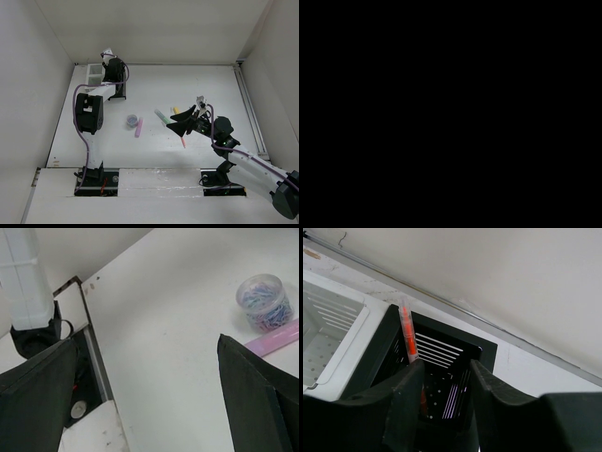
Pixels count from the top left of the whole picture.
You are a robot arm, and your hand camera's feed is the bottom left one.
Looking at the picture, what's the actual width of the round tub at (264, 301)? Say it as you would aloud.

five centimetres

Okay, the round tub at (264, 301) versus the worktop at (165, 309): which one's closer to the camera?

the round tub

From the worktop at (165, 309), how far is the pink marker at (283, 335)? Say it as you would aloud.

twenty-two centimetres

